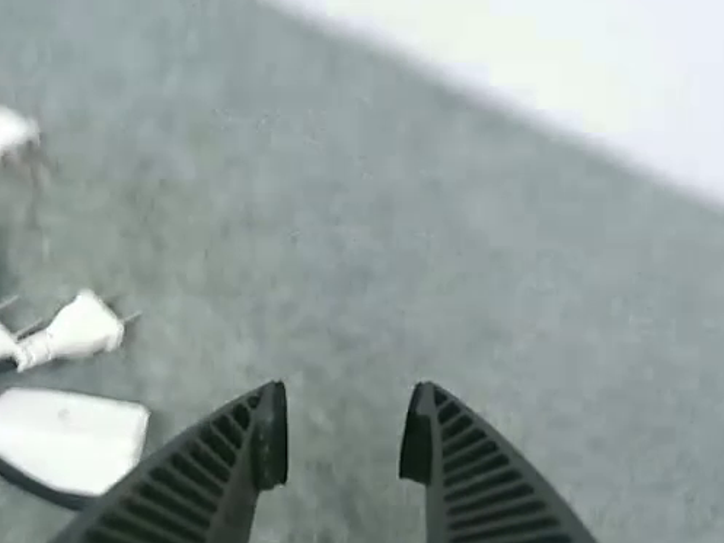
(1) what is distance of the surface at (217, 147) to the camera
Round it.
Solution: 0.32 m.
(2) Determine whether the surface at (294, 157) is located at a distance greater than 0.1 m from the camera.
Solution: Yep.
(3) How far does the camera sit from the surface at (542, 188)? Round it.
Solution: 0.42 m.
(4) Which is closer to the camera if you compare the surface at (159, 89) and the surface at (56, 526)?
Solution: The surface at (56, 526).
